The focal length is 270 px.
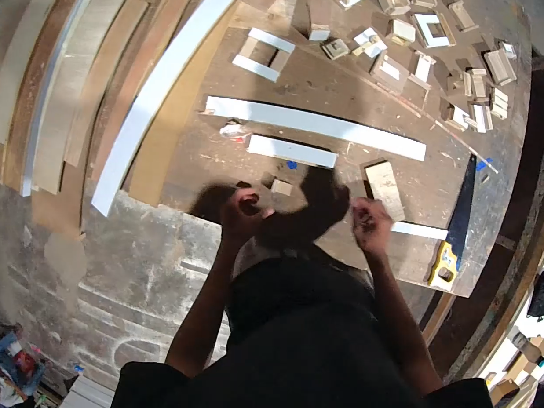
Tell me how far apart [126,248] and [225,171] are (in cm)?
108.3

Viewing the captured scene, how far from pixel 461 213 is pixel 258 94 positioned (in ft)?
2.077

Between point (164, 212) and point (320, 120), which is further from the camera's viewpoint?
point (164, 212)

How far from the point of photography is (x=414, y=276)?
66.8cm

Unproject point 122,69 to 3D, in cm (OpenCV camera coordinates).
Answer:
(-38.3, -34.7, 55.9)

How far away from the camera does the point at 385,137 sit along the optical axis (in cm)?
60.8

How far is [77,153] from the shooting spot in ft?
1.783

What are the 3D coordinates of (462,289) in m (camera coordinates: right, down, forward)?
(0.602, 0.265, 0.676)

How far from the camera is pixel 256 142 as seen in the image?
609 millimetres

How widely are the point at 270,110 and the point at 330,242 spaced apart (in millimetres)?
346

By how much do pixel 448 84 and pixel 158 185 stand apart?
0.816m

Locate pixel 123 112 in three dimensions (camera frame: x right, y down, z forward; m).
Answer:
(-0.353, -0.221, 0.553)

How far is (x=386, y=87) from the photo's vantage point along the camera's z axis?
58.0 centimetres

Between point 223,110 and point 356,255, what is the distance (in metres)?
0.479

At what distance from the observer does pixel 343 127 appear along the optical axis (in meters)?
0.610

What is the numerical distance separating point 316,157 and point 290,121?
0.335 ft

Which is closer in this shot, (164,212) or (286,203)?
(286,203)

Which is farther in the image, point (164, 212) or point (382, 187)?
point (164, 212)

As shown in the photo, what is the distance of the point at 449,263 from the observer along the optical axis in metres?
0.641

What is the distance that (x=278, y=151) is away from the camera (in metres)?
0.615

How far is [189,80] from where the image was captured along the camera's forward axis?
0.575 meters
